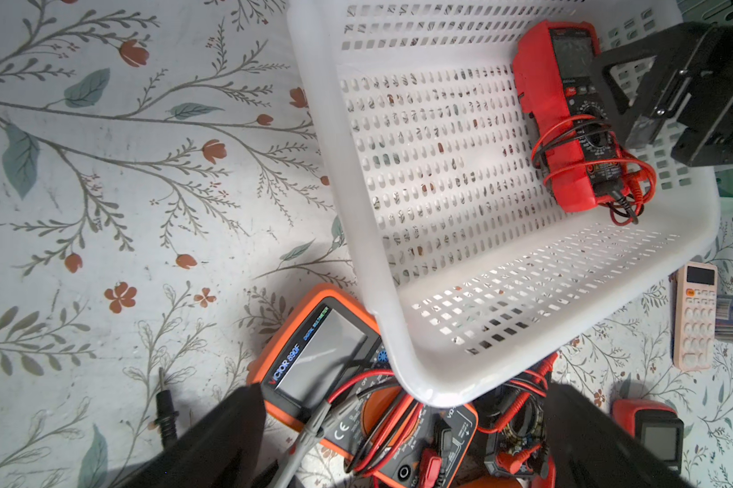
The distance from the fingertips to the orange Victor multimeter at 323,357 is 4.6 in.
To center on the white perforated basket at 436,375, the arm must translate right.
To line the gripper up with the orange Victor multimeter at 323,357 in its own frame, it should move 2.0 in to the left and 2.8 in down.
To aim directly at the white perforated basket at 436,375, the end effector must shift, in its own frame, down.
